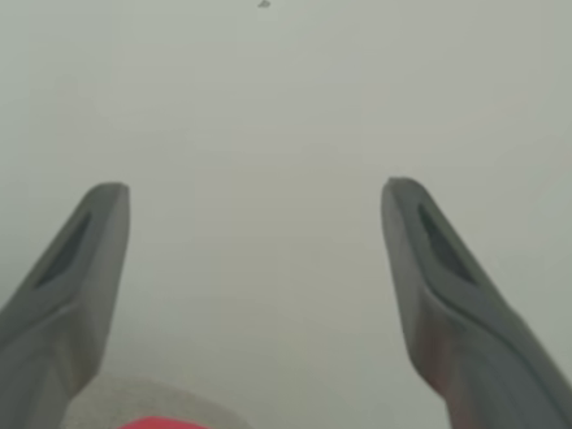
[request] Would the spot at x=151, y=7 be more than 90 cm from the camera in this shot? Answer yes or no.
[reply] no
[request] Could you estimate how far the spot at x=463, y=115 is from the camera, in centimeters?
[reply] 44 cm
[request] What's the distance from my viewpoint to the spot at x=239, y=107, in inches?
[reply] 17 in
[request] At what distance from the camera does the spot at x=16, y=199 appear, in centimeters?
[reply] 44 cm
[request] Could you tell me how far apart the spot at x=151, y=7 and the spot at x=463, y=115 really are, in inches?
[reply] 9 in
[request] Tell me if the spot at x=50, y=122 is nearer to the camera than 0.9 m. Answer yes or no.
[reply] yes
